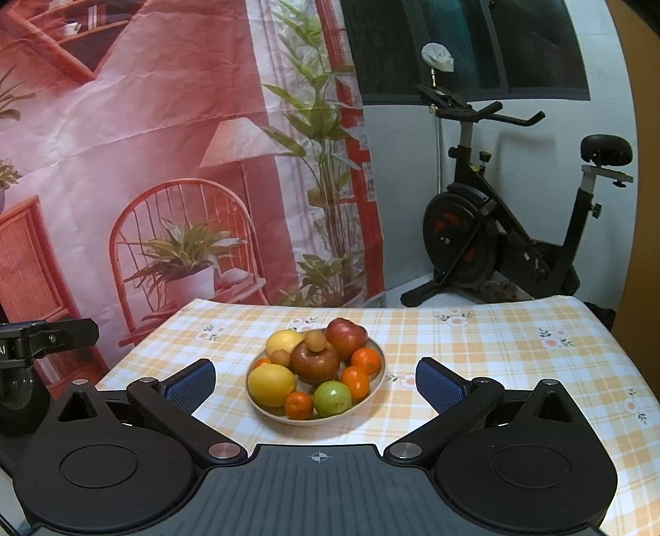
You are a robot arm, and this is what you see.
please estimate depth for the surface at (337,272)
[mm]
Estimated at 1073 millimetres.
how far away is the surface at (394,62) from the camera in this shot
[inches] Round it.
It's 56 inches away.
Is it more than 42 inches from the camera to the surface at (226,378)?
no
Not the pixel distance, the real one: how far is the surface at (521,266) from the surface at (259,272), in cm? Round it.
It's about 102 centimetres.
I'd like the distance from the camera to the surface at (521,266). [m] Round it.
The depth is 1.06 metres.
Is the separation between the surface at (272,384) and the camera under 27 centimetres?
no
